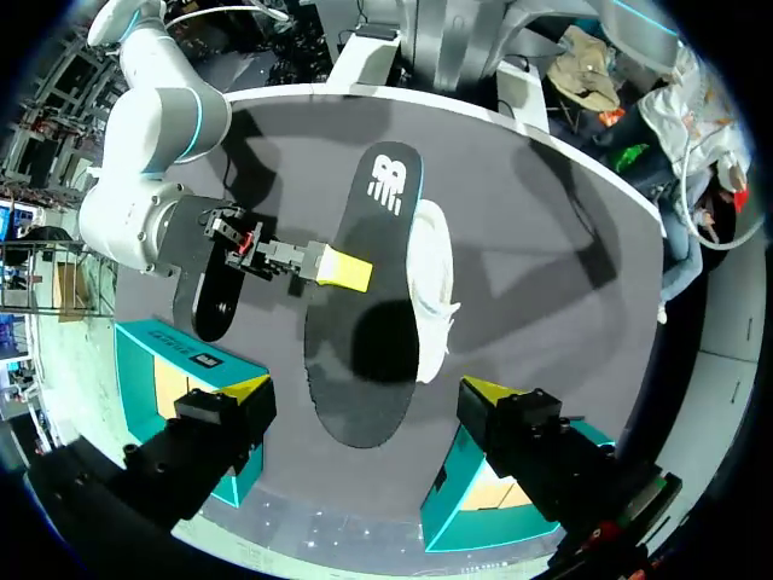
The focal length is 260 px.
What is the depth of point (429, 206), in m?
0.330
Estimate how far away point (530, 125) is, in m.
0.644
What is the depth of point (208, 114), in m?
0.203
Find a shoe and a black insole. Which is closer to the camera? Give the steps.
Shoe: pixel (430, 259), depth ≈ 35.2 cm
Black insole: pixel (360, 355), depth ≈ 18.4 cm
Comparison: 18.4 < 35.2
Closer to the camera: black insole
